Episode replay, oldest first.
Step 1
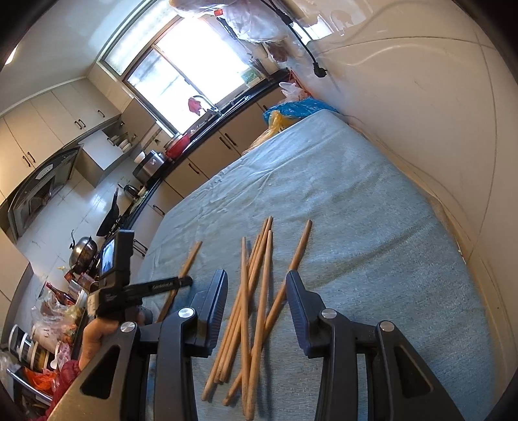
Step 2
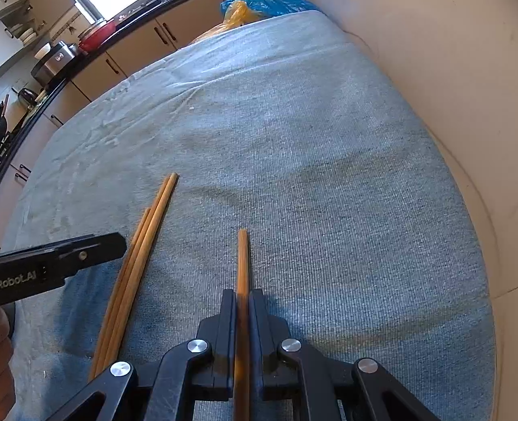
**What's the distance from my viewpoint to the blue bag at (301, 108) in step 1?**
That's 77.2 centimetres.

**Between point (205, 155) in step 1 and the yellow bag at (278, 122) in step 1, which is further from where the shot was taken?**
point (205, 155) in step 1

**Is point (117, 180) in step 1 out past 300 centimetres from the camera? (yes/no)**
No.

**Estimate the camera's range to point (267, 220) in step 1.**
30.5 centimetres.

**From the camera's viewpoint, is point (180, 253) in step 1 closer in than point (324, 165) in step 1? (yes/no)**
No.

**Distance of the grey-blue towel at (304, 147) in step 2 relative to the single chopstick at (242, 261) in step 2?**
I get 8.9 centimetres.

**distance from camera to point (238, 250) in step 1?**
About 30.9 centimetres.

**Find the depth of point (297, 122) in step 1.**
Somewhere near 51.2 centimetres.

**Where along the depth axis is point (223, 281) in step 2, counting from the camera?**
Around 13.6 centimetres.

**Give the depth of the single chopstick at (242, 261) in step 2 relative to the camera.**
That's 13.5 centimetres.

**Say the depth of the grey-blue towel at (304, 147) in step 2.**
That's 16.7 centimetres.

